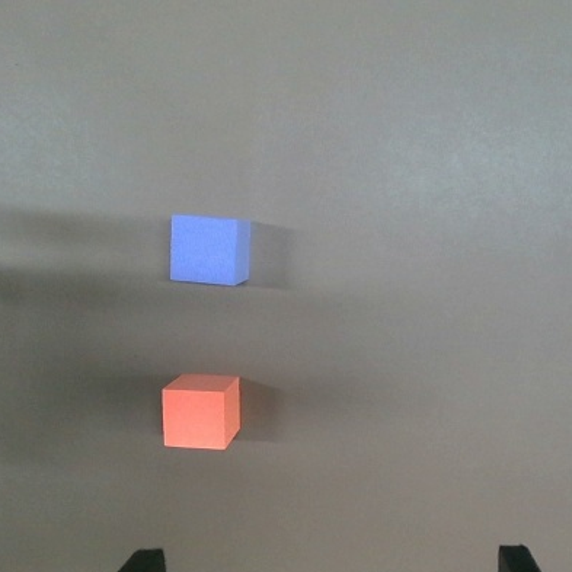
width of the orange block at (201, 411) more than 0.12 meters?
no
To move the orange block at (201, 411) onto the spot where the purple block at (210, 248) is, which way and how far in camera left/right, up/down and forward/back? Answer in metres.
0.019 meters right / 0.152 meters up / 0.037 meters back
